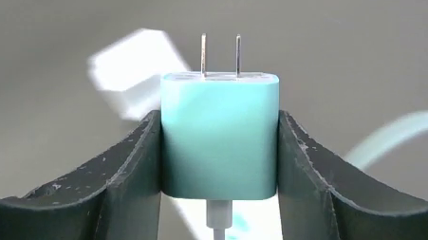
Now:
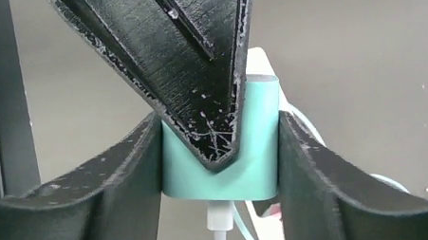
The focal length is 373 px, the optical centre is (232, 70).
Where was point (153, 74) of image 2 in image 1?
moved
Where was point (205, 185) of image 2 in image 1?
moved
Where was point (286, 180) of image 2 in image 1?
on the gripper
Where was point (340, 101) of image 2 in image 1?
[247, 58]
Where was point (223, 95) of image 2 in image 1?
moved
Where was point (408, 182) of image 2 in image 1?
[327, 116]
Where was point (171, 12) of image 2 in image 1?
out of view
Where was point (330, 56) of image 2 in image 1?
[232, 17]
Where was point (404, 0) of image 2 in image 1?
out of view
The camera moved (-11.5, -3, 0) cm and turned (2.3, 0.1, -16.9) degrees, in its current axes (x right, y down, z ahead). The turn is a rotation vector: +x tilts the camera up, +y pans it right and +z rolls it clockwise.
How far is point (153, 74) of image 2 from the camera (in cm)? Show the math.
Match in image 1: it moved, so can't triangulate
Depth by eye ≈ 11.3 cm
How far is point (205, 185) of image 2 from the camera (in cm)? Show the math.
Match in image 1: it moved, so can't triangulate
Depth by eye ≈ 12.4 cm
